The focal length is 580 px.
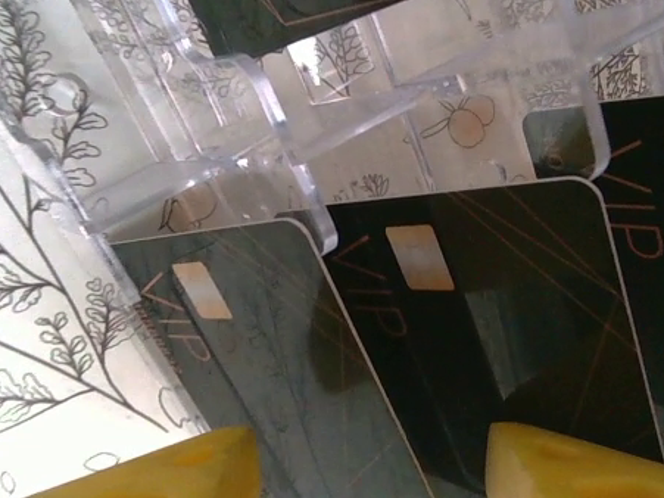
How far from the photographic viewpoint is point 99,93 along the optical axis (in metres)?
0.11

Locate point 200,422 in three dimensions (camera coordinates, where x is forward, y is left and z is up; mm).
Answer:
(126, 28, -37)

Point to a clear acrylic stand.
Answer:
[333,117]

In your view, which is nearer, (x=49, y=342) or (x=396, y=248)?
(x=396, y=248)

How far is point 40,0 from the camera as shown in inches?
3.92

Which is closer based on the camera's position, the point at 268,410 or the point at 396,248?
the point at 396,248

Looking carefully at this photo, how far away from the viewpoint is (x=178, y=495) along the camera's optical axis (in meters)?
0.07

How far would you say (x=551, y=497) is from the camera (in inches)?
2.61

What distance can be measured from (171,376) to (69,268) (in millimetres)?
30

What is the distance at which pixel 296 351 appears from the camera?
9.6cm

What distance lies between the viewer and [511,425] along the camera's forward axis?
0.09 metres

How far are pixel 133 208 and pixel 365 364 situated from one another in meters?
0.06

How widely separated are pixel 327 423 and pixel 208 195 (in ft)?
0.16

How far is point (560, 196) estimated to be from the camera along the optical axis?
6.8cm

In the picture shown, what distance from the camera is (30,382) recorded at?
11.1cm

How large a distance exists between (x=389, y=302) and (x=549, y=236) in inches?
1.13

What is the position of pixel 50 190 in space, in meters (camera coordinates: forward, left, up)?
(0.106, 0.051, 0.011)
